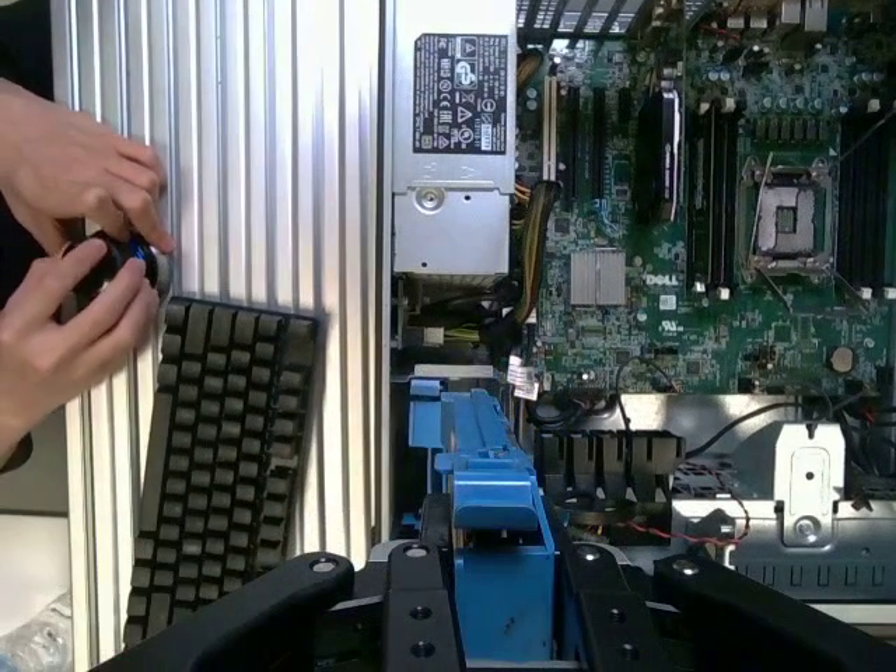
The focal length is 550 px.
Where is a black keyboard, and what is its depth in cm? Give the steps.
Location: (234, 391)
Endpoints: (145, 471), (291, 491)
Size in pixels = sqrt((291 - 145)^2 + (491 - 471)^2) = 147 px
Actual size ≈ 11.9 cm
Depth = focal length * actual size / size in pixels = 550 * 11.9 / 147 = 44.5 cm
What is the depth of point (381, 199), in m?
0.296
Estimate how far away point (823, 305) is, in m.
0.450
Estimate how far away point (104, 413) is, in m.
0.474
